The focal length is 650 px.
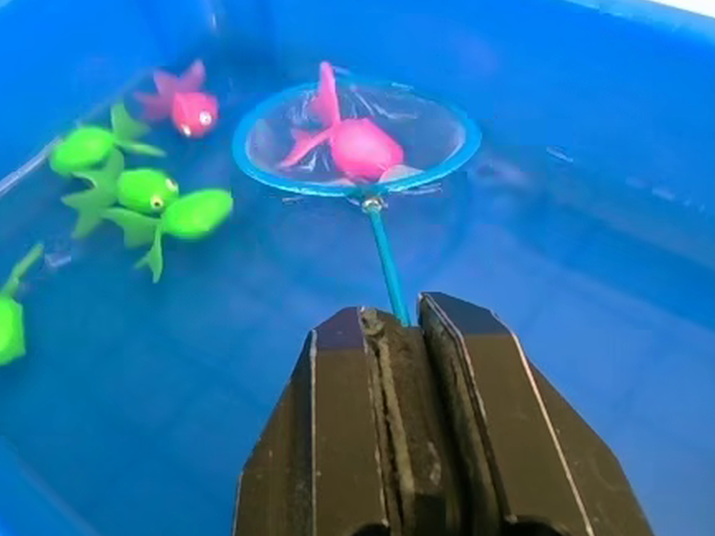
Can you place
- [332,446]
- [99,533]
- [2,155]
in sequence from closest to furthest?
[332,446] < [99,533] < [2,155]

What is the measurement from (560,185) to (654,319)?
2.17 inches

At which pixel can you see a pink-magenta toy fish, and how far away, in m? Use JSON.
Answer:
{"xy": [352, 141], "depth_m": 0.194}

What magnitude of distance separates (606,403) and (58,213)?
189mm

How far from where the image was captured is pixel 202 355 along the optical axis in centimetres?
19.2

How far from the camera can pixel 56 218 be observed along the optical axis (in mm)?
225

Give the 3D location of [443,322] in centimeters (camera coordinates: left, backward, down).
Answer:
(-1.0, -7.7, 0.6)

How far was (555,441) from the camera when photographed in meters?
0.061

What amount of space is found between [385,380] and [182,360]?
5.26 inches

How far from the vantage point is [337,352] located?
7.1 centimetres

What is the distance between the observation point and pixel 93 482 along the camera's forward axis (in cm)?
17.2

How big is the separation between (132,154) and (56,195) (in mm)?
31

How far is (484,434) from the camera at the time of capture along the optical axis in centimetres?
6.1

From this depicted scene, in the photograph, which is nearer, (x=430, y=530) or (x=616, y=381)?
(x=430, y=530)

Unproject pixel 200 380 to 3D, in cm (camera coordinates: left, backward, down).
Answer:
(4.6, -18.8, 3.3)

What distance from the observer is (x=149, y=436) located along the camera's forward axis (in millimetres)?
179

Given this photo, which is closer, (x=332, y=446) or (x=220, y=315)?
(x=332, y=446)

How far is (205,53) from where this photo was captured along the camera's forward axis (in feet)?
0.874
